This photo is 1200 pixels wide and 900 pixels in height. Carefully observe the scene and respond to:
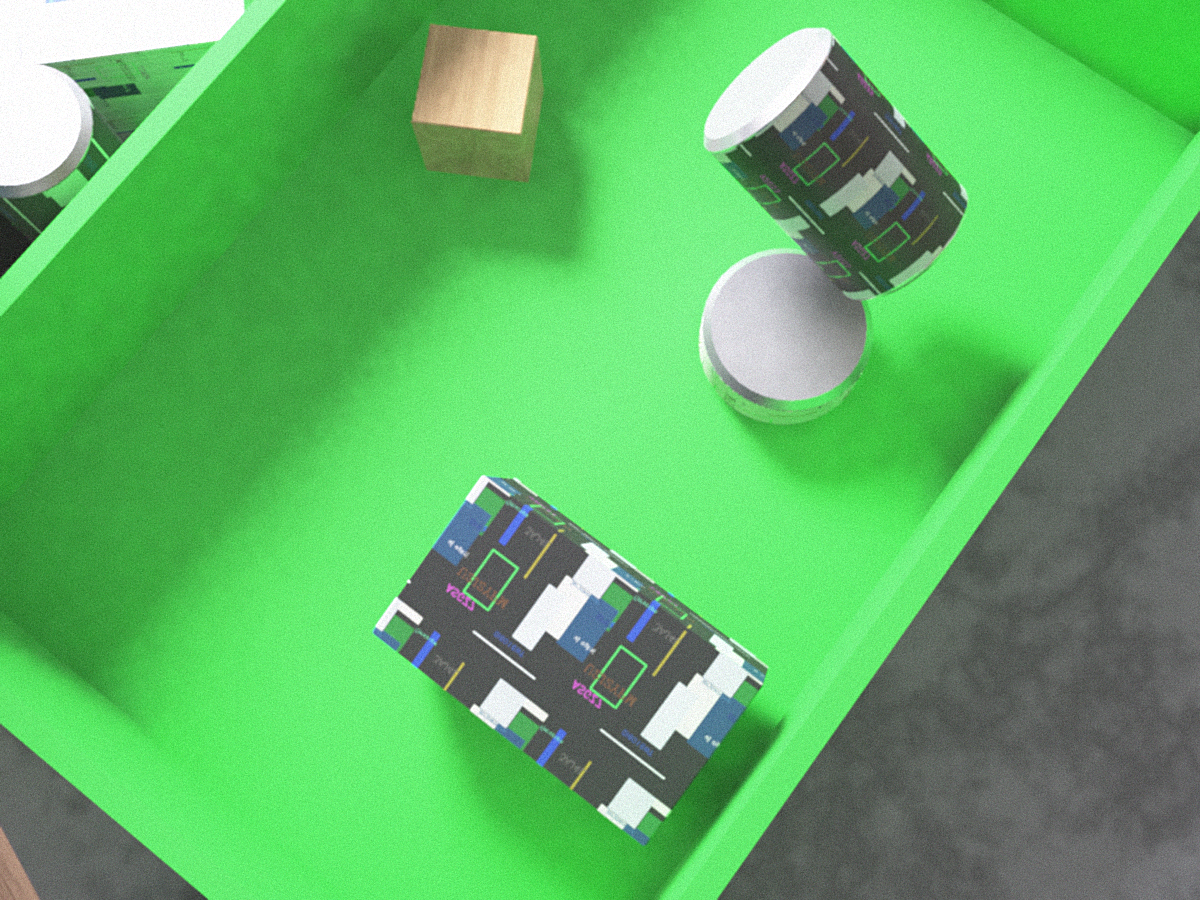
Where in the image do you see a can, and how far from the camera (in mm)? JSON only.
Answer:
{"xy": [836, 166], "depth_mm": 581}

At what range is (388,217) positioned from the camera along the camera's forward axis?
713 millimetres

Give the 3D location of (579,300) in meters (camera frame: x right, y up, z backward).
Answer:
(-0.011, 0.079, -0.700)

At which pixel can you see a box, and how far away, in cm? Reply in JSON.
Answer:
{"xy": [572, 654], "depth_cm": 58.4}

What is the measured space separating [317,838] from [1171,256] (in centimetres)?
52.7

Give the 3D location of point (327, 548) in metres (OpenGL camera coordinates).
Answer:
(-0.137, -0.050, -0.671)

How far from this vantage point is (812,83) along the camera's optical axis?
0.57 metres

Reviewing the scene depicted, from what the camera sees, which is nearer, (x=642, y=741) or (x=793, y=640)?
(x=642, y=741)

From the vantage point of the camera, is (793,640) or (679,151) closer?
(793,640)

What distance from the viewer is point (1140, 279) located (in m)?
0.57

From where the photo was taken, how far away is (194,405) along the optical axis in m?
0.69

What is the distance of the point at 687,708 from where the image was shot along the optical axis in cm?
57.5

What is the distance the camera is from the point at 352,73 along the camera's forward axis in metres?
0.71

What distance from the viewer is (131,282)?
0.65 m

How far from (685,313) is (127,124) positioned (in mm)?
319

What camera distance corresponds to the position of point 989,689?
65.2cm

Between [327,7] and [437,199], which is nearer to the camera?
[327,7]

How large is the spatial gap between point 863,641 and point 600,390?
0.21m

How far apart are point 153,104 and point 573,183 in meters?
0.23
